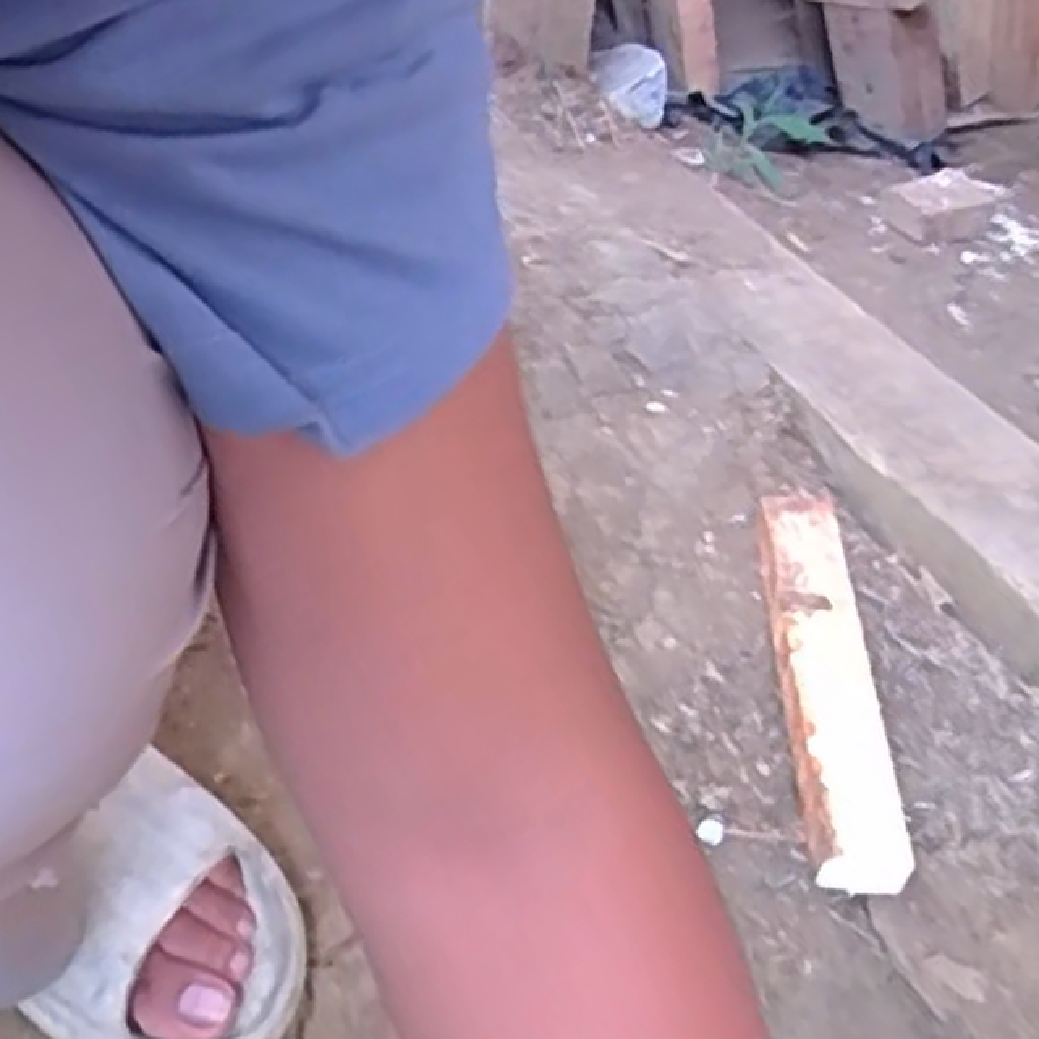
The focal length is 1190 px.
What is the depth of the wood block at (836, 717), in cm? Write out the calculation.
Endpoints: (782, 495), (870, 894)
True size ≈ 24.6 cm
Size in the image = √((870 − 782)² + (894 − 495)²) = 409 px
Depth = focal length × true size / size in the image = 1190 × 24.6 / 409 = 71.6 cm
